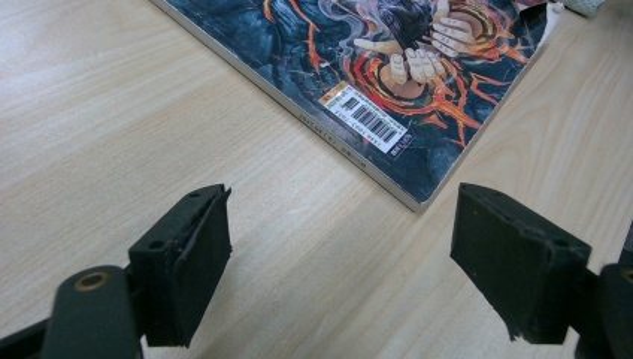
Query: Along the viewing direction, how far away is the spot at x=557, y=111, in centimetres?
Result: It's about 18.8 centimetres away.
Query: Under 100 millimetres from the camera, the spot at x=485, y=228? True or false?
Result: True
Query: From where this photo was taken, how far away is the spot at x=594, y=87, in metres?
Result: That's 0.207 metres.
